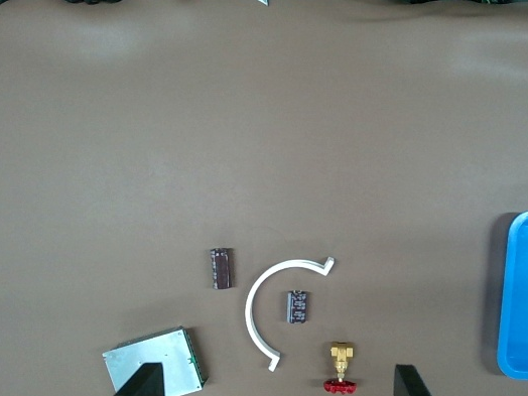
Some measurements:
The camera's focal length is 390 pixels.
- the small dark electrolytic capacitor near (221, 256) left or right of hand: left
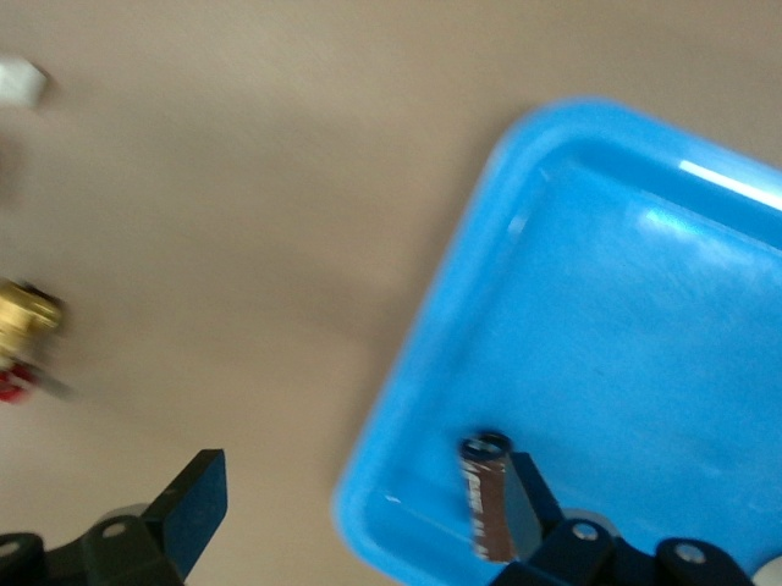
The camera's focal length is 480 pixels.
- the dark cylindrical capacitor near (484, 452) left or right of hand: right
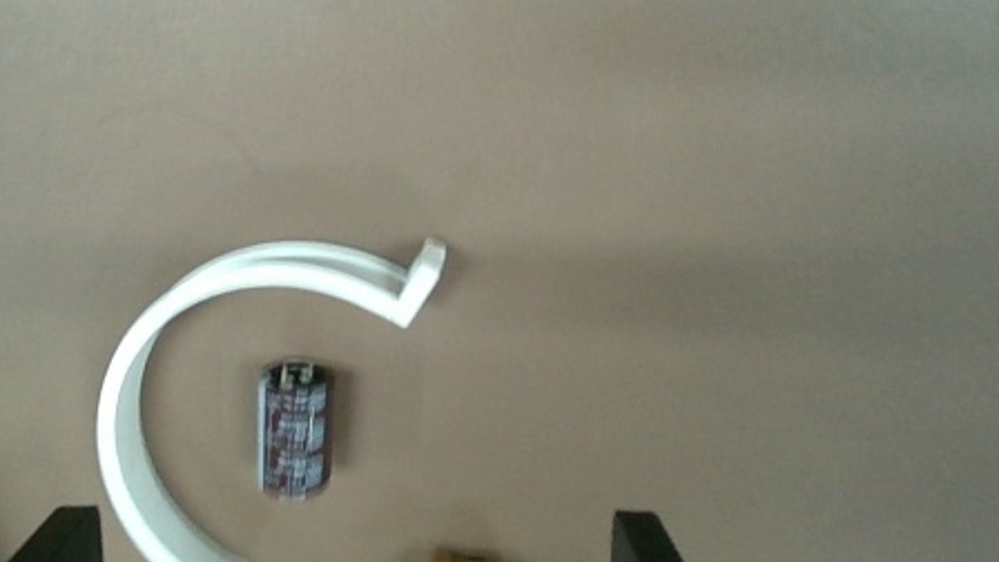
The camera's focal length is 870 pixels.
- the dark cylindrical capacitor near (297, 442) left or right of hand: left
